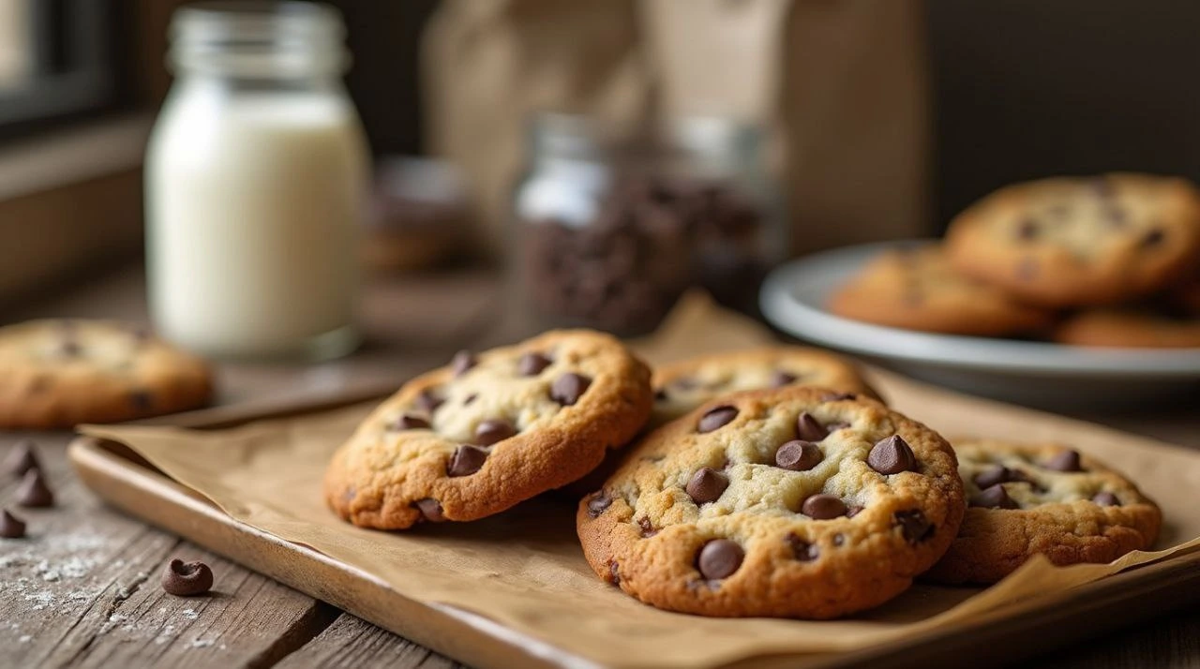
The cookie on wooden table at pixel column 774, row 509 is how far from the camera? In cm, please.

43.6

